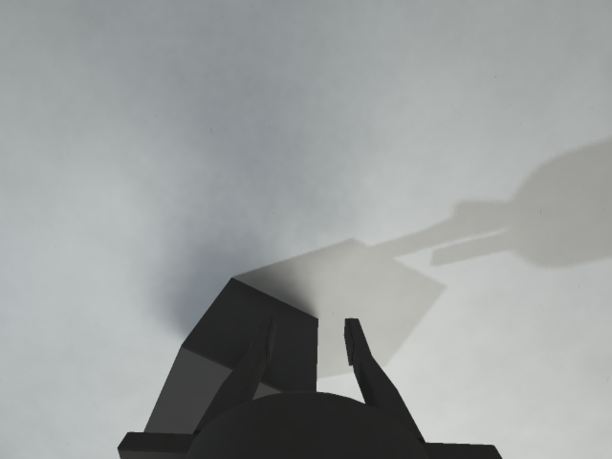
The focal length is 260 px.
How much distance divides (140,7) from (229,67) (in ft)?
0.218

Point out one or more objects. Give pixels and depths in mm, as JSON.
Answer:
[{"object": "box", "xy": [227, 349], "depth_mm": 150}]

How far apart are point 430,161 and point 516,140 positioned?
2.24 inches

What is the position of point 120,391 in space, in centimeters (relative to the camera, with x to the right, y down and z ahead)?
(-19.1, 16.7, 26.2)

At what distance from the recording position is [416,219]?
193mm

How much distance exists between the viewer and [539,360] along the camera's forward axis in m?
0.220

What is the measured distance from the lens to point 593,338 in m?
0.212

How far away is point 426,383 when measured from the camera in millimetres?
235

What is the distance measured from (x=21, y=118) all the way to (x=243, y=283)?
206mm

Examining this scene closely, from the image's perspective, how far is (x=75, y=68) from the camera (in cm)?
17.8

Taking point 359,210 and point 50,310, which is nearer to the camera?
point 359,210

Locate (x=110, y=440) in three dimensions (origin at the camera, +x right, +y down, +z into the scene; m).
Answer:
(-0.218, 0.235, 0.284)

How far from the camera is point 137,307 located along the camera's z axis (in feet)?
0.759

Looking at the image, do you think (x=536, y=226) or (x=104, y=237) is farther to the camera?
(x=104, y=237)

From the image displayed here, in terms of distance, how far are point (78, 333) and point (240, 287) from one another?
0.175 m

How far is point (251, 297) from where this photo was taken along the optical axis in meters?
0.204

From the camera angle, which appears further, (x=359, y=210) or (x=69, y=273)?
(x=69, y=273)

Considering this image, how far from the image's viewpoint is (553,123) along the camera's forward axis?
0.555 feet
